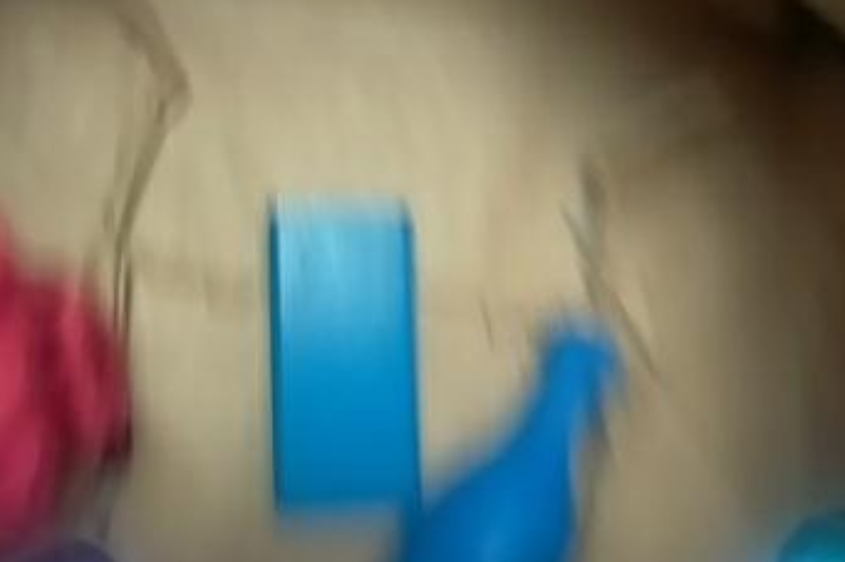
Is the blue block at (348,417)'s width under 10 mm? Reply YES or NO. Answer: NO.
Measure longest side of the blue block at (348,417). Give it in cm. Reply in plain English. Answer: A ruler laid along the blue block at (348,417) would read about 6.2 cm.
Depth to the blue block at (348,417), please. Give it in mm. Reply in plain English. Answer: The depth of the blue block at (348,417) is 164 mm.
